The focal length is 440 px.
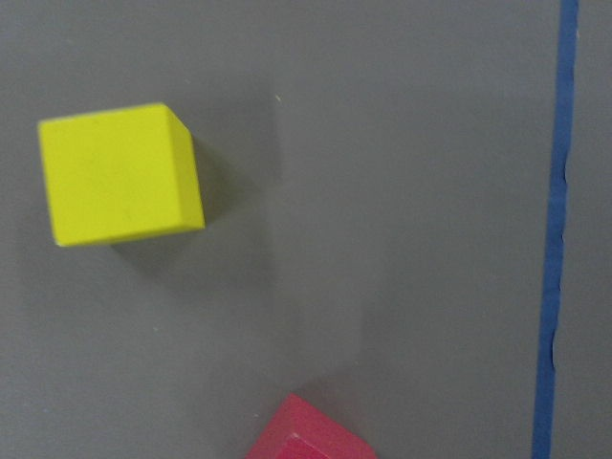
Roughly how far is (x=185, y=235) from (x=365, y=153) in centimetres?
10.0

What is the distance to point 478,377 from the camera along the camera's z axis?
0.23 meters

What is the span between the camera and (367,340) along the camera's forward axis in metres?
0.23

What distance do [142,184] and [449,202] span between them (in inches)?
5.84

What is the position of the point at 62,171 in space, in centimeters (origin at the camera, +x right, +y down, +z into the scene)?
(-9.5, -2.3, 17.3)

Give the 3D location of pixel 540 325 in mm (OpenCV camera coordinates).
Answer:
(121, 49, 229)

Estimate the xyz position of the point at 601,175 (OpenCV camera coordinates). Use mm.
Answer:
(154, -29, 231)

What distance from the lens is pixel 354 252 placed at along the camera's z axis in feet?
0.74

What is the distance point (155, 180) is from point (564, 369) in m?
0.22

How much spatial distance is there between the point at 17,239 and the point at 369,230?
0.17m

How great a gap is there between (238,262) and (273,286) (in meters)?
0.02

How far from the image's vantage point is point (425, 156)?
8.96 inches

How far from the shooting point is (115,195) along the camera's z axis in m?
0.17

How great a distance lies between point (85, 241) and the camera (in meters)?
0.17

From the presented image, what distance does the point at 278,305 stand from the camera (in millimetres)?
224

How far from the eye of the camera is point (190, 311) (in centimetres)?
22.2

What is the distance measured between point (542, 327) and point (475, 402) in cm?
5.2

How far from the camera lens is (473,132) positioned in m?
0.23
